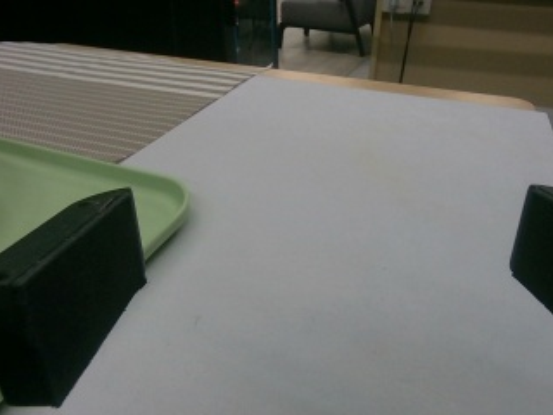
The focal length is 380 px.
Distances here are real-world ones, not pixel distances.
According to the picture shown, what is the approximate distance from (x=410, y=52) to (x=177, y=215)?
4.739 ft

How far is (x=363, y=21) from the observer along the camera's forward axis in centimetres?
303.9

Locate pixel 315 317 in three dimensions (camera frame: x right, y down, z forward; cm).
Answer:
(1.8, 5.0, 17.1)

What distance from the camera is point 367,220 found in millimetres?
227

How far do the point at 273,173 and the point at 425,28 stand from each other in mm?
1358

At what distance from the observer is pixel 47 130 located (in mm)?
348

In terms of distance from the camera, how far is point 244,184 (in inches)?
10.45

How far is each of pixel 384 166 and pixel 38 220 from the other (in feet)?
0.759

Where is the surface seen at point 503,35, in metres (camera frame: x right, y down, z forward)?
(0.795, -0.602, 1.257)

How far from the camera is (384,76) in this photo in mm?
1480

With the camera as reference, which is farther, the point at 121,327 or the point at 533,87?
the point at 533,87

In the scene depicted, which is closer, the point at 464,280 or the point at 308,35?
the point at 464,280

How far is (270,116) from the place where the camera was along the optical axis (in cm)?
36.2

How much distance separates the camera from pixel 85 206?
81 mm

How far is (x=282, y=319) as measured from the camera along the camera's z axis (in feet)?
0.561

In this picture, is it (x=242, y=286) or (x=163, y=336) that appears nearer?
(x=163, y=336)

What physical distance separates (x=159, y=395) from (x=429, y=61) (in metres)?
1.525

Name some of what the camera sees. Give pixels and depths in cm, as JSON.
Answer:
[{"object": "green tray", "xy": [38, 208], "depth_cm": 24.4}, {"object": "white cover", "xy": [367, 215], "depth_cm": 23.0}]
